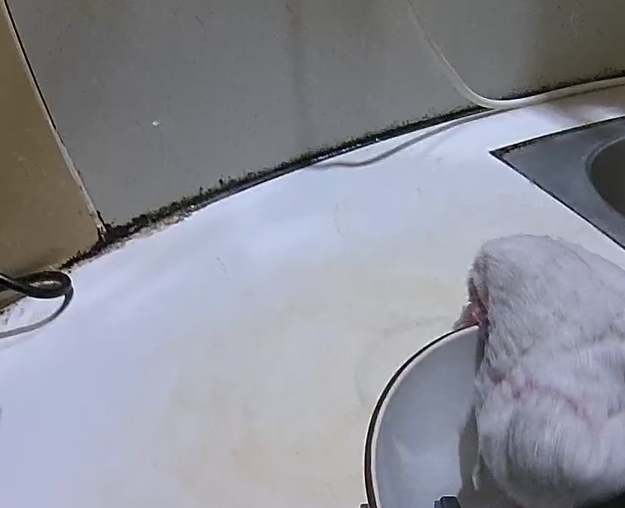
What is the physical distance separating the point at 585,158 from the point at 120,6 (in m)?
0.37

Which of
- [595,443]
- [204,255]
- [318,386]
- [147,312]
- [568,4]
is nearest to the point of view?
[595,443]

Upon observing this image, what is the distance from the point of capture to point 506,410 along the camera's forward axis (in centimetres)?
13.7

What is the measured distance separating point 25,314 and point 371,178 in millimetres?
293

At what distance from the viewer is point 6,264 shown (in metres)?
0.42

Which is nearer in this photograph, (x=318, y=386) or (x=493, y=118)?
(x=318, y=386)

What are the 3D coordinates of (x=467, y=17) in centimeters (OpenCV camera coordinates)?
(12.2, -21.0, 44.3)

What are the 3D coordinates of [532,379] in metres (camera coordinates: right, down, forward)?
(0.058, 0.032, 0.138)

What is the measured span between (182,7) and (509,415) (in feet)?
1.20

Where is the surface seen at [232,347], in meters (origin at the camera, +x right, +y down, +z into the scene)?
(-0.045, 0.051, 0.310)

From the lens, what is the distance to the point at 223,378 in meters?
0.29

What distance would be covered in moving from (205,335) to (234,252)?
8.1 cm

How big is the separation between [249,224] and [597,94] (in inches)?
14.19

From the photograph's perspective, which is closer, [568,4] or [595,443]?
[595,443]

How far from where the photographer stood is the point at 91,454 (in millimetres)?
272

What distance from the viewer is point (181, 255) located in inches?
15.99

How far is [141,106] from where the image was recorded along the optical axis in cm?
40.8

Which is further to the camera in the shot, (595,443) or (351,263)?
(351,263)

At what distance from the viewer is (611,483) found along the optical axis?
0.11m

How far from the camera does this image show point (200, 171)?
0.45m

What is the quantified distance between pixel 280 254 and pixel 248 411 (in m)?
0.13

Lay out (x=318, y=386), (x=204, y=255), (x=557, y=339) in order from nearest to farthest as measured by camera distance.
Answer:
1. (x=557, y=339)
2. (x=318, y=386)
3. (x=204, y=255)

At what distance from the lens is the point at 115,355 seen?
1.094ft
